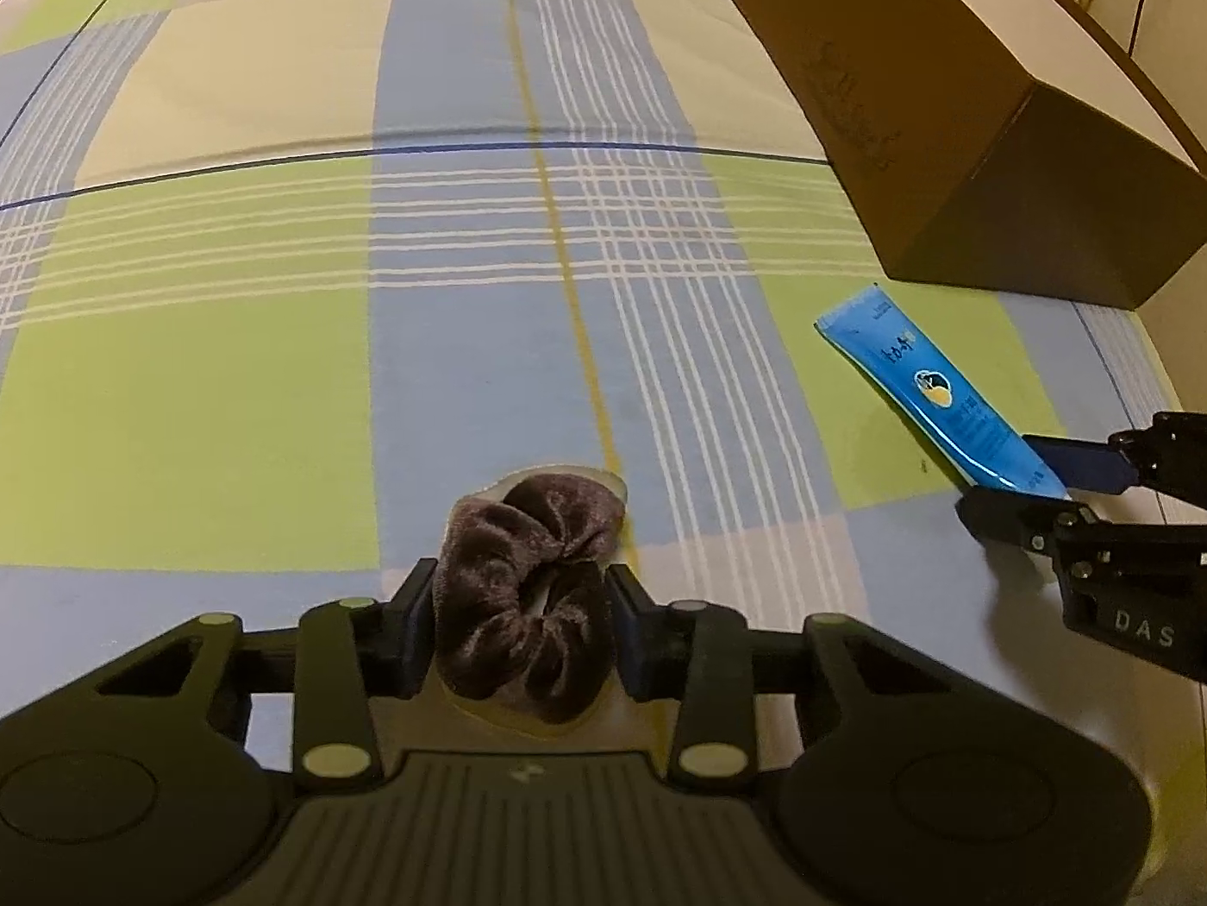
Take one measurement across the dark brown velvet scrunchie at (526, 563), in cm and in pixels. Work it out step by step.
Real span: about 5.4 cm
Edges: (515, 709), (536, 469)
Span in pixels = sqrt((536 - 515)^2 + (709 - 469)^2) = 241 px
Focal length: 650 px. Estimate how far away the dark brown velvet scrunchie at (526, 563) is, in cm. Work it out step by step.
Depth = focal length * real span / span in pixels = 650 * 5.4 / 241 = 14.6 cm
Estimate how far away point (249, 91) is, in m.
0.262
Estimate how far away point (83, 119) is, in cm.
24.9
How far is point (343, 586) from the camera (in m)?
0.168
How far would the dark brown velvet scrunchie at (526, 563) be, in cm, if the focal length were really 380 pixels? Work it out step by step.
Depth = focal length * real span / span in pixels = 380 * 5.4 / 241 = 8.5 cm
